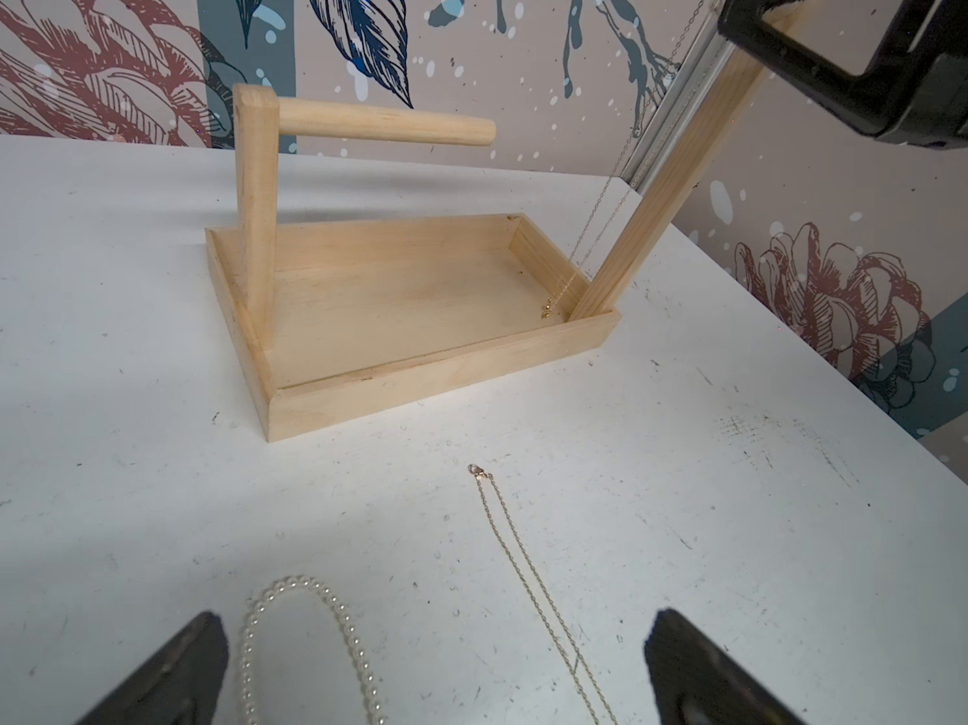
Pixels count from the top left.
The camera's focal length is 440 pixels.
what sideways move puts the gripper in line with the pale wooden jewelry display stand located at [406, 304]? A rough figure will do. 1 in to the left
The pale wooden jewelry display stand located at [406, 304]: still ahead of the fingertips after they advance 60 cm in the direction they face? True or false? False
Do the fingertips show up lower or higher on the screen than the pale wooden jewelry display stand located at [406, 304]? Lower
